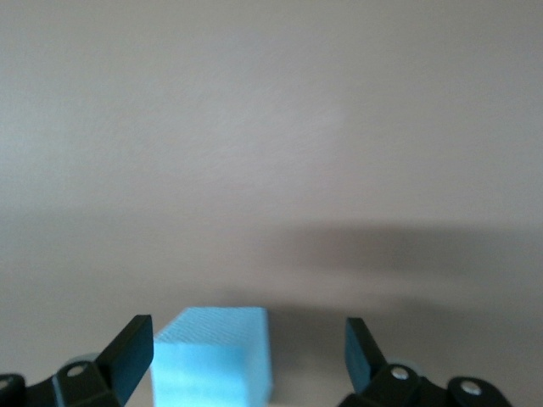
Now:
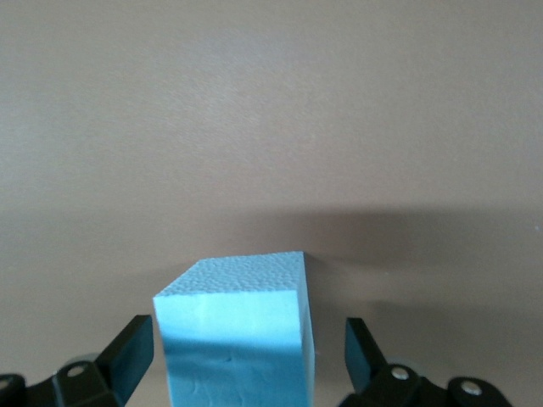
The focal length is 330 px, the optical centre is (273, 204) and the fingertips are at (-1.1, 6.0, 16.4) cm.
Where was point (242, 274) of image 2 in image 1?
[214, 327]
